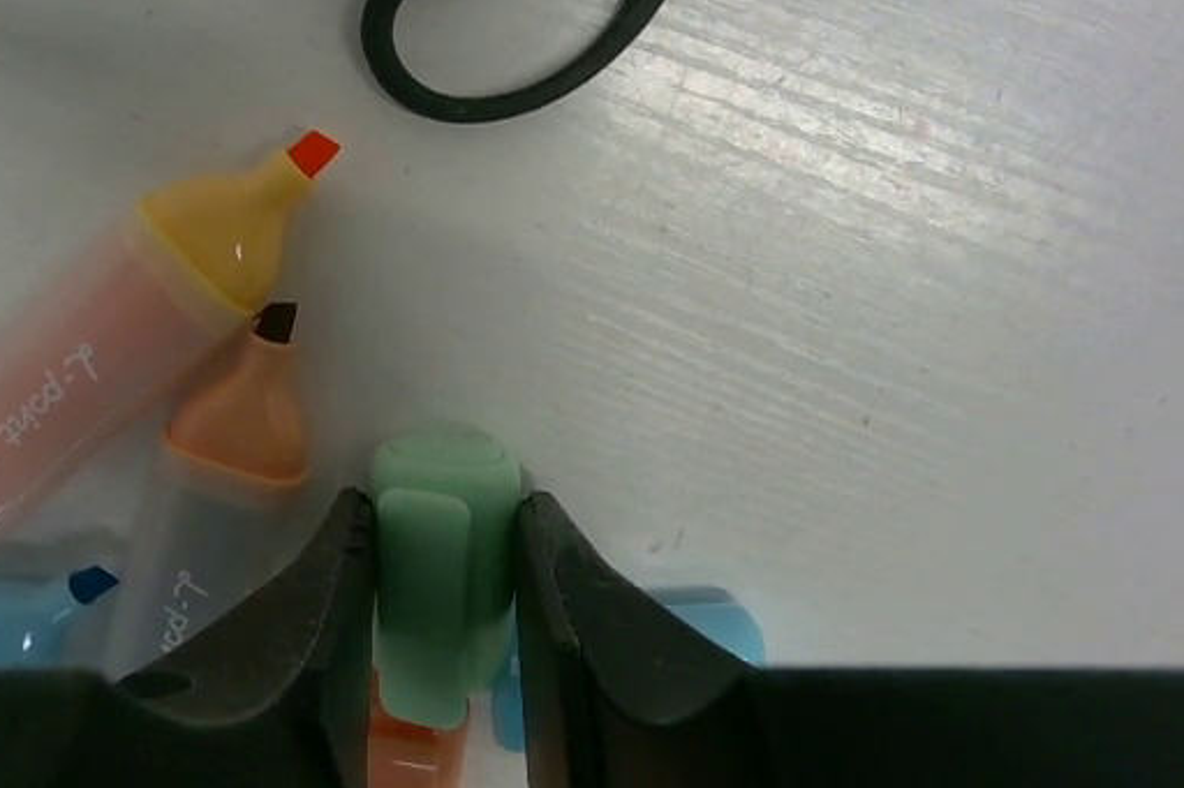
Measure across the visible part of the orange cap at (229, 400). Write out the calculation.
True span ≈ 1.7 cm
Edges: (183, 404), (298, 395)
Span in the image = √((298 − 183)² + (404 − 395)²) = 115 px
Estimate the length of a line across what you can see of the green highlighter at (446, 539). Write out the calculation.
True span ≈ 4.7 cm
Edges: (446, 426), (446, 729)
Span in the image = 729 − 426 = 303 px
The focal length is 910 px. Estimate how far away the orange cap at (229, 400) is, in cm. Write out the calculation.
Depth = focal length × true span / span in the image = 910 × 1.7 / 115 = 13.5 cm
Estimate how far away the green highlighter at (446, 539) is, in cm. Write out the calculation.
Depth = focal length × true span / span in the image = 910 × 4.7 / 303 = 14.1 cm
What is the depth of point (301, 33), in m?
0.129
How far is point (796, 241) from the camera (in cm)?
13.7
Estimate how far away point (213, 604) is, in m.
0.146
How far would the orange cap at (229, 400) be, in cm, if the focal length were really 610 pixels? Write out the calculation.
Depth = focal length × true span / span in the image = 610 × 1.7 / 115 = 9.0 cm
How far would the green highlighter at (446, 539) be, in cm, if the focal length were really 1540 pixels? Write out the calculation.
Depth = focal length × true span / span in the image = 1540 × 4.7 / 303 = 23.9 cm
